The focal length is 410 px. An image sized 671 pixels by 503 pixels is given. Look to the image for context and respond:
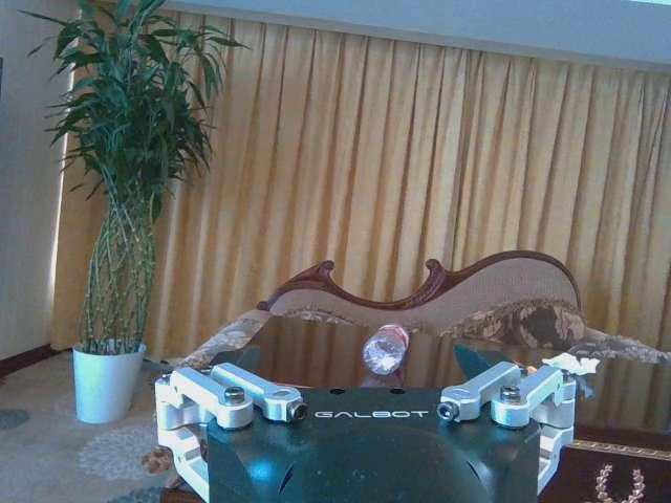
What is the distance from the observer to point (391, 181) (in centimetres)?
270.8

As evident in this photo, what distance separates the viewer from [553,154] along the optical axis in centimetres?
274.2

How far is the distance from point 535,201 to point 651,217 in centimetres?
80.9

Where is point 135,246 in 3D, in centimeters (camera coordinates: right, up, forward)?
(-103.6, 5.0, 211.1)

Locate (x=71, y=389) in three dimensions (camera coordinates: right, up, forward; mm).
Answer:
(-1480, -740, 2279)

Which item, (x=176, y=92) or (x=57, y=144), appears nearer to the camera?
(x=176, y=92)

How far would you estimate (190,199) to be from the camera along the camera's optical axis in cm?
272.0

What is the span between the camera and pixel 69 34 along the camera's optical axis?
200.3cm

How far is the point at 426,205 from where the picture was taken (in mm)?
2697

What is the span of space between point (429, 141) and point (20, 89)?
2398mm

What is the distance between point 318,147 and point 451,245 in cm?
108.9

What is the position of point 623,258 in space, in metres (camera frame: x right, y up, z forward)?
(1.880, -0.012, 2.696)

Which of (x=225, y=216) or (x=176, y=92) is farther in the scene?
(x=225, y=216)

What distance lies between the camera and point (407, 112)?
269.8 centimetres

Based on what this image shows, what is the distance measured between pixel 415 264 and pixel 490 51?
147.5 cm

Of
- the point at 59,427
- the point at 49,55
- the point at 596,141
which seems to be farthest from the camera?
the point at 596,141

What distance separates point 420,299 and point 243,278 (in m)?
1.213

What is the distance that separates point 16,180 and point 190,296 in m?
1.165

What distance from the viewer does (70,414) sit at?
2.021 meters

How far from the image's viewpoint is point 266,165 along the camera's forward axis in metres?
2.709

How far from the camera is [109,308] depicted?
2.187 metres

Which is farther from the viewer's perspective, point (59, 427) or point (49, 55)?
point (49, 55)

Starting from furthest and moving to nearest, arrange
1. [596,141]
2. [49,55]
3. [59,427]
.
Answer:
[596,141] > [49,55] > [59,427]
